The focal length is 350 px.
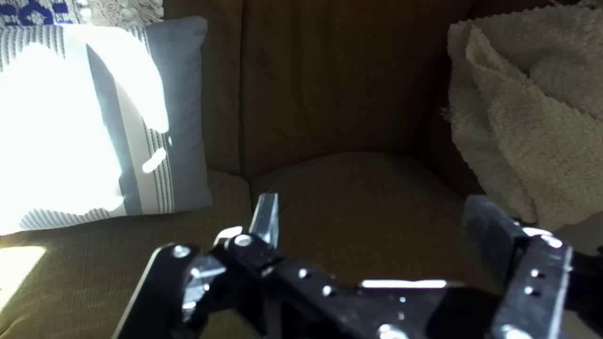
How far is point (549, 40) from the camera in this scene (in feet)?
2.133

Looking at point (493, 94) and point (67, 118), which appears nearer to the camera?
point (67, 118)

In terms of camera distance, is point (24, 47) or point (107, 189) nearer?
point (24, 47)

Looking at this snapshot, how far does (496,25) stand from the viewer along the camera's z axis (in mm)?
744

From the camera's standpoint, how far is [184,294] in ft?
0.296

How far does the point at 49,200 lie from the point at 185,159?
0.638 ft

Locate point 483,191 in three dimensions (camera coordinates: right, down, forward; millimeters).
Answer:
(449, 53, 864)

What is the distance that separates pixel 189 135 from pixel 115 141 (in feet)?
0.354

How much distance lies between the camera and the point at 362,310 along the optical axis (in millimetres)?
76

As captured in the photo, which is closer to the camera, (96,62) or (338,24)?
(96,62)

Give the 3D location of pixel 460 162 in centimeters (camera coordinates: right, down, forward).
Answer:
(40.4, -2.0, 89.6)

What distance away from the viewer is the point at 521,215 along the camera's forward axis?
0.826m

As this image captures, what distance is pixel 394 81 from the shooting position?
2.855 ft

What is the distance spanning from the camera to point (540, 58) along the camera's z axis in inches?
26.69

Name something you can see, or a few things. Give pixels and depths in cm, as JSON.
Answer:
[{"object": "striped pillow", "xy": [184, 113], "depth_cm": 52.2}]

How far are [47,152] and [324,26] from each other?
549 millimetres

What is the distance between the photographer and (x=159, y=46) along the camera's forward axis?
46.5cm

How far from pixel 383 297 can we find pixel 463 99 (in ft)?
2.666
